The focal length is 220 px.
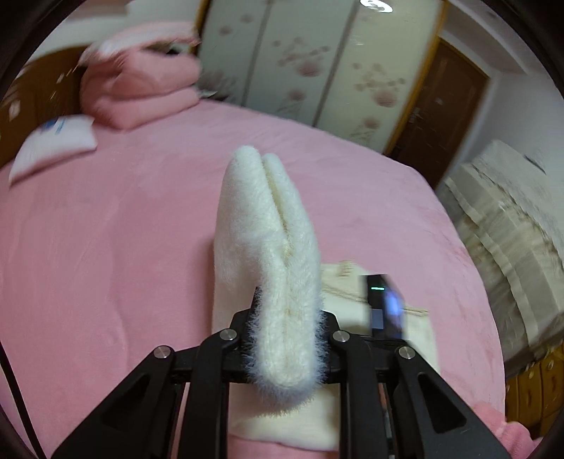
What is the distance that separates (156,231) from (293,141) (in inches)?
28.37

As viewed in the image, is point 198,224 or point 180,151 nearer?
point 198,224

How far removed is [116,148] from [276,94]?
5.027 feet

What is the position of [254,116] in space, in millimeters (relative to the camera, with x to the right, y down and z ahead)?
(-136, -650, 1028)

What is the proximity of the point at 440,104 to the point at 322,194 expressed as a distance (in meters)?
2.490

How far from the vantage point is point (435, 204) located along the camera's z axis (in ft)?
2.859

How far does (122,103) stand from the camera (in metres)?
0.619

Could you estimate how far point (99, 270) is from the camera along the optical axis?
0.909 feet

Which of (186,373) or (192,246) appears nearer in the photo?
(186,373)

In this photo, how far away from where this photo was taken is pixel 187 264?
0.332 metres

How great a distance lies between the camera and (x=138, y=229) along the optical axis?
35.0 centimetres

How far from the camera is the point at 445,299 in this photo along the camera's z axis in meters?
0.421

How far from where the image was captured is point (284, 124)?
41.16 inches

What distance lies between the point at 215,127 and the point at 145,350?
2.775ft

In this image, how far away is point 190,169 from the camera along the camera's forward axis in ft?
1.756

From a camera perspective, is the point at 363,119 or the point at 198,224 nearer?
the point at 198,224

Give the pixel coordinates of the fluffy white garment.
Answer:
(268, 226)

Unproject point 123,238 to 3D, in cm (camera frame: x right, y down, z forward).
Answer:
(-28.7, -0.1, 32.7)
